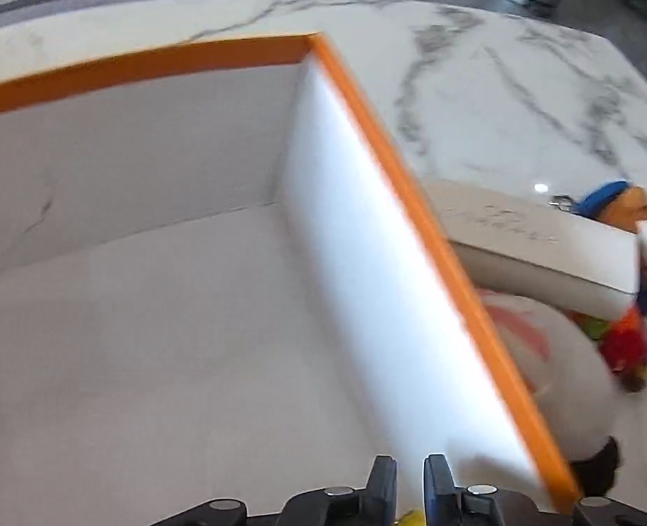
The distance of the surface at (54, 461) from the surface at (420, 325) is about 0.175 m.
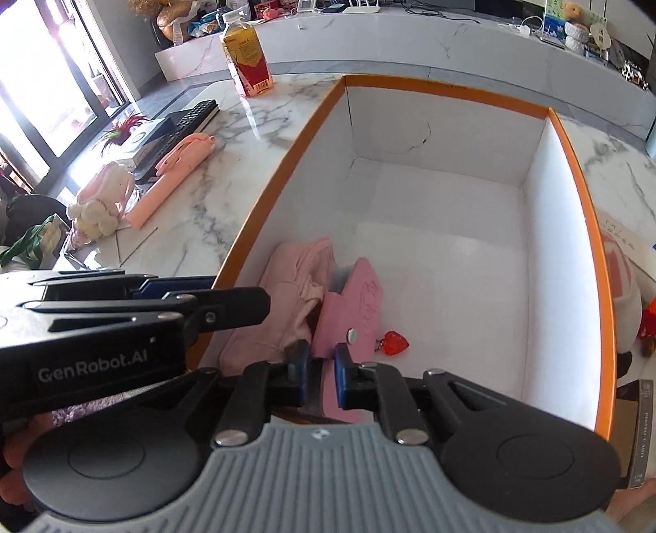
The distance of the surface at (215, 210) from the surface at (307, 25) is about 1.670 m.
